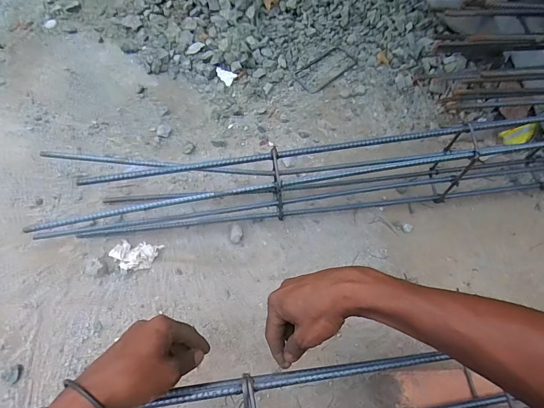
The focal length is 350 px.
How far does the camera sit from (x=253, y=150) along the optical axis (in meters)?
0.682

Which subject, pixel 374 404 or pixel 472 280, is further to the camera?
pixel 472 280

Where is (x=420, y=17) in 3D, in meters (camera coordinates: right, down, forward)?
(0.350, -0.439, 0.804)

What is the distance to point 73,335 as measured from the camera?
0.518 meters

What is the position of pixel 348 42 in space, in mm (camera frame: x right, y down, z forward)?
(184, -386, 822)

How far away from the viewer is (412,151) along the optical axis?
0.704 metres

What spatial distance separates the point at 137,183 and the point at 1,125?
302 millimetres

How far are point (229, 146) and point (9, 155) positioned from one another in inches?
15.61

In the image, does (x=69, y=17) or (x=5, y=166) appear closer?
(x=5, y=166)

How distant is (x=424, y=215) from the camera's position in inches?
24.50

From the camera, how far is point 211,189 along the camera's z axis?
0.640m

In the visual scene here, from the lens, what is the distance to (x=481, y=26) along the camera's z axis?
872 mm

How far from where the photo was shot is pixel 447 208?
62.6cm

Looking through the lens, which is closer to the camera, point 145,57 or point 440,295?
point 440,295

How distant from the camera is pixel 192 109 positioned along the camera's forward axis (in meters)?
0.729

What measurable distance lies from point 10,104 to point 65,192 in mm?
254

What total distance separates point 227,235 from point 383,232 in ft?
0.900

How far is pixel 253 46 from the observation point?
2.567 ft

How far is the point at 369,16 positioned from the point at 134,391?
35.01 inches

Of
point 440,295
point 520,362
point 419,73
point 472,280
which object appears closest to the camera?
point 520,362

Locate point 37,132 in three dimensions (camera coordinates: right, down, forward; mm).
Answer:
(-449, -137, 674)

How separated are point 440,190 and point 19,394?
716 mm

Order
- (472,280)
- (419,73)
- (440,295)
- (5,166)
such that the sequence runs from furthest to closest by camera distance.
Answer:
(419,73), (5,166), (472,280), (440,295)
